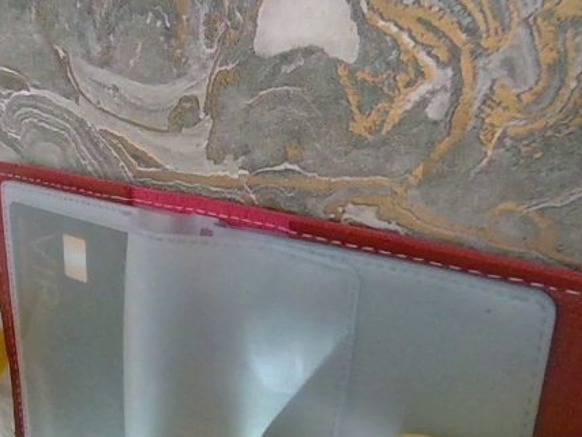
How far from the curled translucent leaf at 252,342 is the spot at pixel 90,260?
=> 2.1 inches
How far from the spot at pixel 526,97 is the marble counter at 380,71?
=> 0.9 inches
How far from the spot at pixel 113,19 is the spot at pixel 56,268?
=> 2.6 inches
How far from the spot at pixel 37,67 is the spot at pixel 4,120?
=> 0.9 inches
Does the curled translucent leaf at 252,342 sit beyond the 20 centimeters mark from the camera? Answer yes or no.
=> No
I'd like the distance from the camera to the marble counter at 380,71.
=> 3.5 inches
